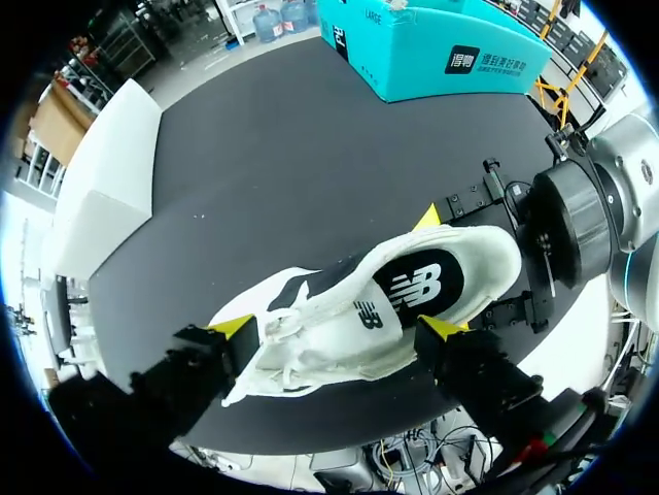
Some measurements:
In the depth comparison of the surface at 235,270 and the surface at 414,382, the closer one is the surface at 414,382.
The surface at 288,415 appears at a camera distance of 19cm.
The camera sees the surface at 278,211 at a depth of 24cm.
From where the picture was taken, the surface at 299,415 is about 19cm away.
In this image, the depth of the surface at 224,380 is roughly 6cm.
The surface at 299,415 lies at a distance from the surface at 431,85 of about 47cm.
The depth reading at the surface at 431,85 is 23cm.
